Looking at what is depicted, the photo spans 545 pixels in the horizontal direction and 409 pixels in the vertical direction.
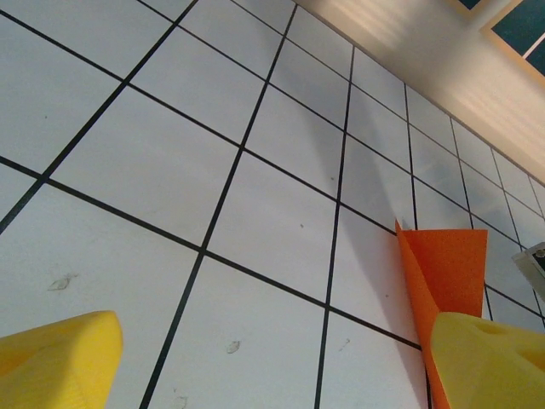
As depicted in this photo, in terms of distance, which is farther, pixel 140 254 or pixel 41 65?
pixel 41 65

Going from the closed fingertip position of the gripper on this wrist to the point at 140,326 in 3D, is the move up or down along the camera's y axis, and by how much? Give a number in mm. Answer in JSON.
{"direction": "down", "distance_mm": 29}

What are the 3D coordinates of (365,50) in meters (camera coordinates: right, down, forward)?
(0.144, -0.236, 0.507)

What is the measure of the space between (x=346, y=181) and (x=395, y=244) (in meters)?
0.07

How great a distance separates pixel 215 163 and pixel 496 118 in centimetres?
53.4

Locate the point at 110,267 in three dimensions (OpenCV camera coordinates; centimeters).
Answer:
(-8.8, 3.4, 18.3)

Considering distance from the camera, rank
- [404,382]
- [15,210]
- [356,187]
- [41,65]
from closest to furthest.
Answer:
[15,210] < [41,65] < [404,382] < [356,187]

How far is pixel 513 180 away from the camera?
549mm

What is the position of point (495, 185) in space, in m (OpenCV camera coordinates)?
(0.338, -0.032, 0.503)

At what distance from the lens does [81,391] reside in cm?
7.6

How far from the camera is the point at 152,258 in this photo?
19.8 cm

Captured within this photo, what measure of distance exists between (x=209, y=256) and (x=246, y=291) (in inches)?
1.30

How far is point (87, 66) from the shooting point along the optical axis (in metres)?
0.24

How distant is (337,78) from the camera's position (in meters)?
0.41

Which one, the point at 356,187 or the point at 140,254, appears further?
the point at 356,187

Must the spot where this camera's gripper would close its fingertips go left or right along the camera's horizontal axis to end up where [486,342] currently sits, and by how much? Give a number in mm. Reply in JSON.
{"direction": "right", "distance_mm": 46}

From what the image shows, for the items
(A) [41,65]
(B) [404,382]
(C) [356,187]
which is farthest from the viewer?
(C) [356,187]

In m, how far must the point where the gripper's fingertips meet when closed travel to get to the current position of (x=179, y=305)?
0.11

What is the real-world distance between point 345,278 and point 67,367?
22.0 cm

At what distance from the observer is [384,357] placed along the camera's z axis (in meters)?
0.25

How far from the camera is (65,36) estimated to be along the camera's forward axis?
242 millimetres

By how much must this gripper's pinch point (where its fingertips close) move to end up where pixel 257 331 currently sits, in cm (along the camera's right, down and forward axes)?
(-1.0, 4.3, 11.5)

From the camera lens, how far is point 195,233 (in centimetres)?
21.9

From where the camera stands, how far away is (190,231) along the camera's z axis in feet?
0.71

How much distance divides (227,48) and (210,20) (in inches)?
1.56

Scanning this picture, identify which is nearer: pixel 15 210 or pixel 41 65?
pixel 15 210

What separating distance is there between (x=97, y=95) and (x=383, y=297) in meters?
0.27
